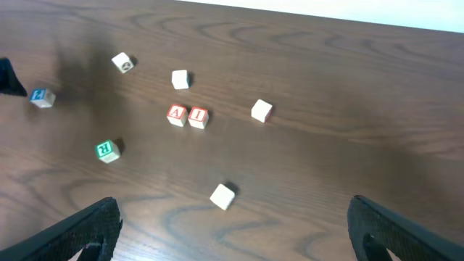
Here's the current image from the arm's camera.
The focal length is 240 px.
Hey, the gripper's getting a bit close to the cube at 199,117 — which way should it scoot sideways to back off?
Right
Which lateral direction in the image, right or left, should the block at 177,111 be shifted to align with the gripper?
Right
